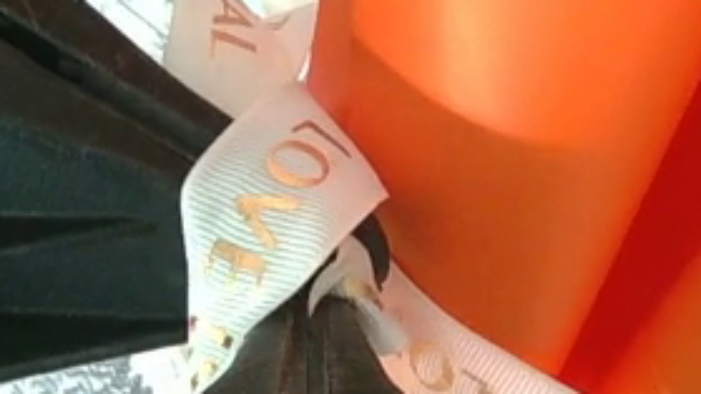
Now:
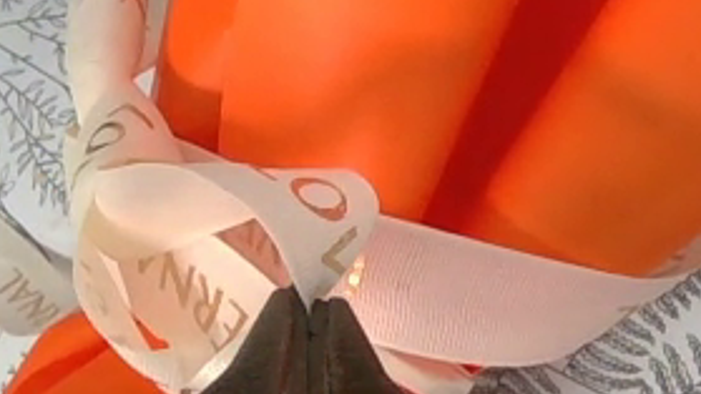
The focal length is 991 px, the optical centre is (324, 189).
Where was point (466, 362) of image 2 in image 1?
out of view
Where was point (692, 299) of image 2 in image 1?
out of view
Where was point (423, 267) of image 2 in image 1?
out of view
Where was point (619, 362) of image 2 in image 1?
out of view
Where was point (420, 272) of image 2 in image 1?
out of view
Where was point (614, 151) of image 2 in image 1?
out of view
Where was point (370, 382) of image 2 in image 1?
on the gripper
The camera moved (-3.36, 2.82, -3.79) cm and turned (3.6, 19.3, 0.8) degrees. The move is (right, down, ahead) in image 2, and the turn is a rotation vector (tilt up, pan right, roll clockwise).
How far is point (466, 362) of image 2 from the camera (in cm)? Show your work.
In image 1: out of view, so can't triangulate
Estimated depth: about 19.9 cm
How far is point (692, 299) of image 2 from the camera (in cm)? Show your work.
In image 1: out of view, so can't triangulate
Estimated depth: about 23.6 cm
